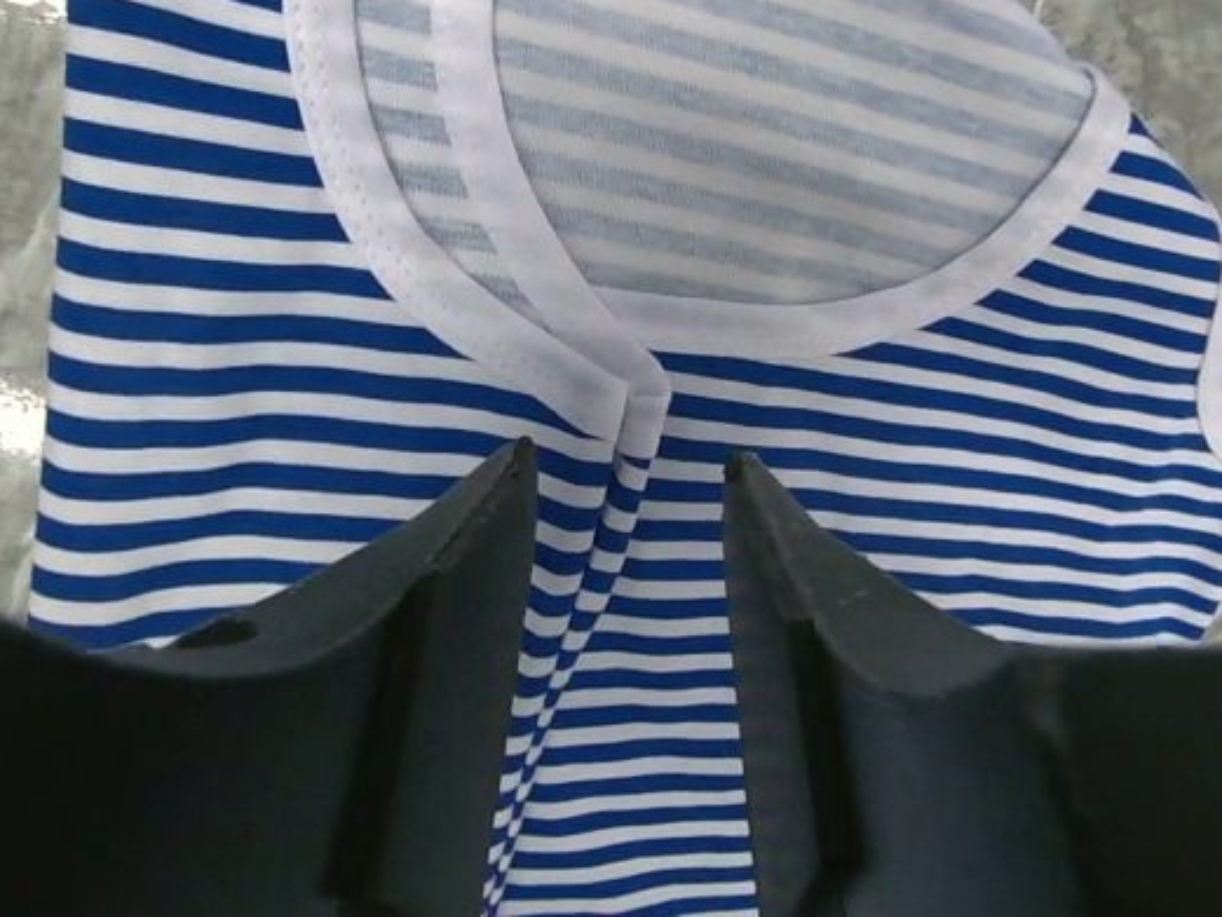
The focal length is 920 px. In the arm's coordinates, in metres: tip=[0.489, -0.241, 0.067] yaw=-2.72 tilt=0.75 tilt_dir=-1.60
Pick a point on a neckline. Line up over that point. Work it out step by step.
Neckline: at (603, 329)
Spot straight below the gripper: (554, 396)
Offset right in the picture ≈ 0.011 m
Offset up in the picture ≈ 0.014 m
Picture right, in the arm's axes = (cos(yaw), sin(yaw)) = (cos(-2.72), sin(-2.72)) = (-0.912, -0.409)
Picture up, in the arm's axes = (-sin(yaw), cos(yaw)) = (0.409, -0.912)
Move = offset right × picture right + offset up × picture up = 0.011 × (-0.912, -0.409) + 0.014 × (0.409, -0.912) = (-0.004, -0.017) m
Target = tip + move = (0.489, -0.241) + (-0.004, -0.017) = (0.485, -0.258) m
Distance to move = √((-0.004)² + (-0.017)²) = 0.017 m
Lined up to begin with (within 0.02 m)? 0.017 < 0.02, so yes
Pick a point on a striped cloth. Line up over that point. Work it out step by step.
Striped cloth: at (1009, 423)
Spot straight below the gripper: (554, 396)
Offset right in the picture ≈ 0.118 m
Offset up in the picture ≈ -0.017 m
Picture right, in the arm's axes = (cos(yaw), sin(yaw)) = (cos(-2.72), sin(-2.72)) = (-0.912, -0.409)
Picture up, in the arm's axes = (-sin(yaw), cos(yaw)) = (0.409, -0.912)
Move = offset right × picture right + offset up × picture up = 0.118 × (-0.912, -0.409) + (-0.017) × (0.409, -0.912) = (-0.115, -0.033) m
Target = tip + move = (0.489, -0.241) + (-0.115, -0.033) = (0.374, -0.274) m
Distance to move = √((-0.115)² + (-0.033)²) = 0.120 m
Lined up to begin with (within 0.02 m)? 0.120 ≥ 0.02, so no
